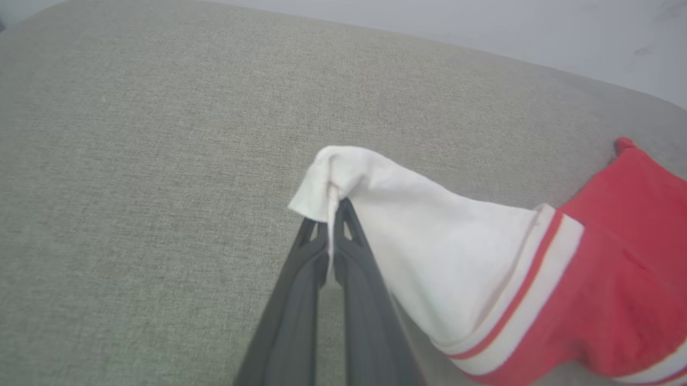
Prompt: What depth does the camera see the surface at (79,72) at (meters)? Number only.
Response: 0.219

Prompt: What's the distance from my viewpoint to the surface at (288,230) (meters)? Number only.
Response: 0.169

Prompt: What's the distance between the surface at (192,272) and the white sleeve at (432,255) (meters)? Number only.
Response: 0.125

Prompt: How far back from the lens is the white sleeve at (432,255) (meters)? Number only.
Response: 0.113

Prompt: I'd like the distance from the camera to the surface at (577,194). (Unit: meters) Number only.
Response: 0.225

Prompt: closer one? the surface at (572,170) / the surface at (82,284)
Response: surface at (82,284)

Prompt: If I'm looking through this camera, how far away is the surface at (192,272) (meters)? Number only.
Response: 0.148

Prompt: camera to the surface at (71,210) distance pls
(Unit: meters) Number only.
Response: 0.153

